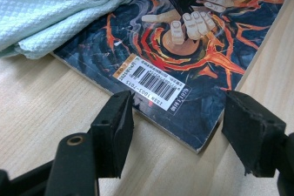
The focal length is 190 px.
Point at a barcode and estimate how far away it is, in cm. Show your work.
Location: (153, 80)
Edge pixels: (122, 65), (176, 97)
Size in the image = sqrt((176 - 122)**2 + (97 - 65)**2) = 63 px
Actual size ~ 3.9 cm
Distance from the camera = focal length * actual size / size in the image = 190 * 3.9 / 63 = 11.8 cm
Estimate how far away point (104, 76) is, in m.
0.11
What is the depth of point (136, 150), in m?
0.10
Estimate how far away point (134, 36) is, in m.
0.13
